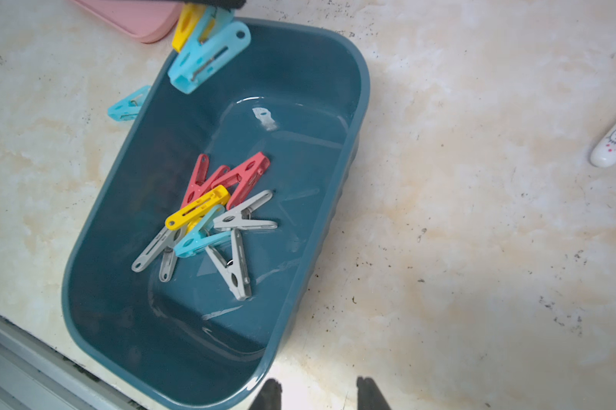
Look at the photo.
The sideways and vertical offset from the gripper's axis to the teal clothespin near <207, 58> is 8 cm to the left and 11 cm up.
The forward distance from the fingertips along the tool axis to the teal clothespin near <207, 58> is 14 cm.
